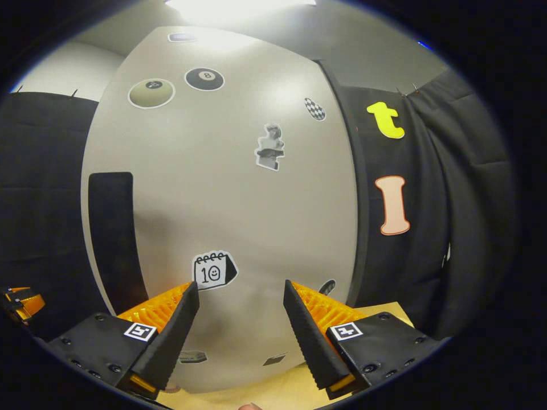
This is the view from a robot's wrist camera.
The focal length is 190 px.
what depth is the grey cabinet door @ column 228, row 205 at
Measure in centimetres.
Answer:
14.8 cm
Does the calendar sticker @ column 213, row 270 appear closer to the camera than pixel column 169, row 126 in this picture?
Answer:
Nope
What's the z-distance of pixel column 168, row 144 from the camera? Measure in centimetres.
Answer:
11.8 cm
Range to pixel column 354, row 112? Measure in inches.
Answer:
29.7 in
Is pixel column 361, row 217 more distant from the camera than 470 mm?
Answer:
Nope
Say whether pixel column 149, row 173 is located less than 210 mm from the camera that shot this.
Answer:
Yep
